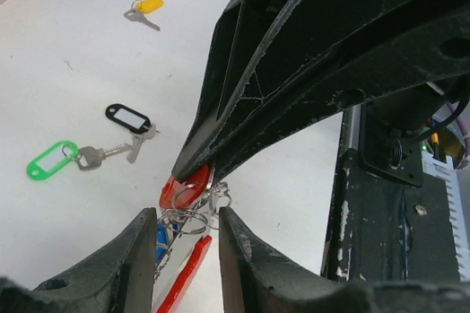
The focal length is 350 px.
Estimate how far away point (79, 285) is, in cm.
7.2
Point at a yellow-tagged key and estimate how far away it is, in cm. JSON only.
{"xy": [152, 4], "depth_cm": 48.4}
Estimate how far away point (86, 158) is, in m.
0.31
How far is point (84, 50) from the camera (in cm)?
39.7
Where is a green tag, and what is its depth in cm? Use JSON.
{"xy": [64, 152], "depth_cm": 30.7}
